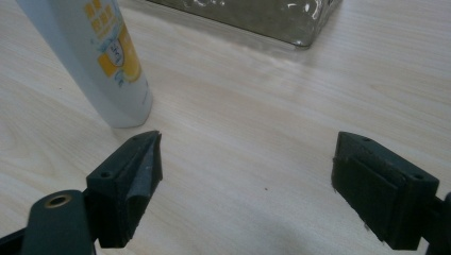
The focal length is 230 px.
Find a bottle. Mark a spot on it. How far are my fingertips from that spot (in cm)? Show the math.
Where the fingertips would meet: at (243, 140), depth ≈ 11.2 cm
Bottle: at (80, 27), depth ≈ 10.9 cm
Forward = object depth − fingertip depth = 10.9 − 11.2 = -0.3 cm
Right of the fingertips ≈ -7.7 cm
Down from the fingertips ≈ -5.4 cm
Straight-line distance = √(forward² + right² + down²) = √((-0.3)² + (-7.7)² + (-5.4)²) = 9.4 cm
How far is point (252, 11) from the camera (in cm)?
23.1
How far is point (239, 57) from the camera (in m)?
0.231
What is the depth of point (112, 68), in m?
0.135
